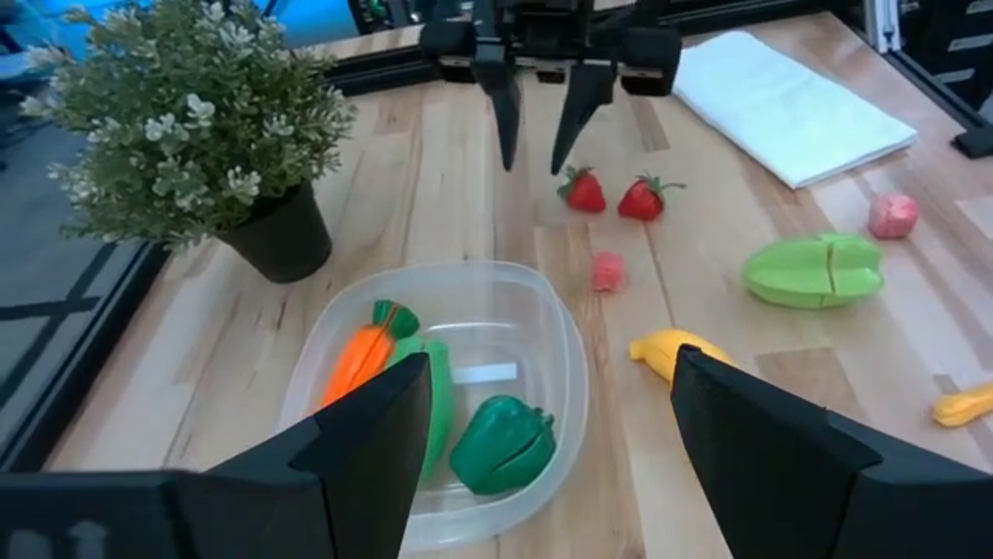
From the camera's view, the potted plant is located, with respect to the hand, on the left.
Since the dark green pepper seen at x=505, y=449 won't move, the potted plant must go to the right in the image to meet it.
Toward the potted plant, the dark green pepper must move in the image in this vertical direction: up.
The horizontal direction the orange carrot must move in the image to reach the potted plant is left.
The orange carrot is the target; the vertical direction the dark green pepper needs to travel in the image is up.
